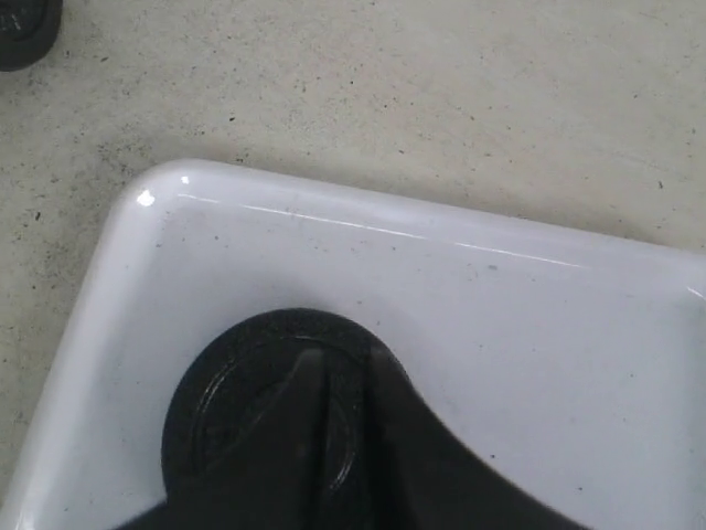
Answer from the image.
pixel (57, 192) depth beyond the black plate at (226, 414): 1.8 in.
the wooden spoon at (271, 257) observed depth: No wooden spoon in this image.
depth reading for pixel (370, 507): 7.0 in.
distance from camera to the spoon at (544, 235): Not found.
